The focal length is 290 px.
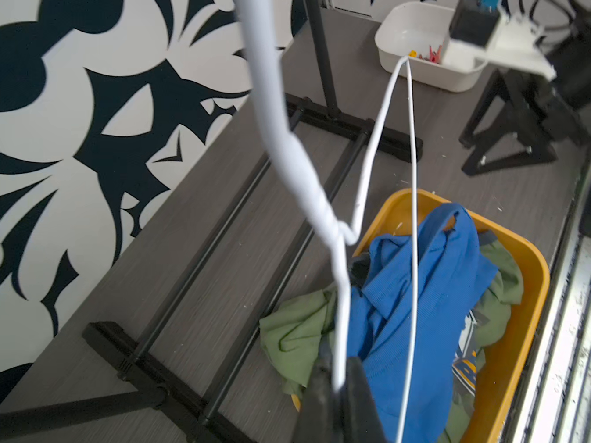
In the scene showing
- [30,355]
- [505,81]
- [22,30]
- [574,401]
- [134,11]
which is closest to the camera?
[505,81]

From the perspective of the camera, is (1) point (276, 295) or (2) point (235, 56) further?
(2) point (235, 56)

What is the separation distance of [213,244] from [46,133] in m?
0.287

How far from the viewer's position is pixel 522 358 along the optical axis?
1.106 feet

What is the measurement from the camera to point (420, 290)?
32.7 centimetres

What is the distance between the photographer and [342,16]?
30.20 inches

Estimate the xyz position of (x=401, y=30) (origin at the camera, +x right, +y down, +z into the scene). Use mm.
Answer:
(257, -431, 664)

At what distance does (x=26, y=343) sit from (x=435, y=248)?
0.705m

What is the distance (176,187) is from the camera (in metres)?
0.694

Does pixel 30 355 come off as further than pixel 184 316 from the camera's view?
Yes

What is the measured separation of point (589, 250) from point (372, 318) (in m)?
0.384

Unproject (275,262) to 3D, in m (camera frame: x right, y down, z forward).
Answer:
(-0.033, 0.070, 0.552)

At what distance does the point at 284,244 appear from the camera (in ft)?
1.840

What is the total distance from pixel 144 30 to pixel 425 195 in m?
0.542

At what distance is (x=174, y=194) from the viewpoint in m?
0.679

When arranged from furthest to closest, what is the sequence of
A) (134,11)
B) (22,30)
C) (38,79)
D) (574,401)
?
(134,11) > (38,79) > (22,30) > (574,401)

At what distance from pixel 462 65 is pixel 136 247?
64.6 cm

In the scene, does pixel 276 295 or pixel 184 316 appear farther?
pixel 184 316

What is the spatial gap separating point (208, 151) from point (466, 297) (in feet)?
1.951

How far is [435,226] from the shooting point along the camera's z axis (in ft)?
1.102

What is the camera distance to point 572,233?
1.402 feet

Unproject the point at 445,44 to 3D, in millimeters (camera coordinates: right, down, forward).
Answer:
(129, -143, 234)

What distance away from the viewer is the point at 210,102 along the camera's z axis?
681 millimetres
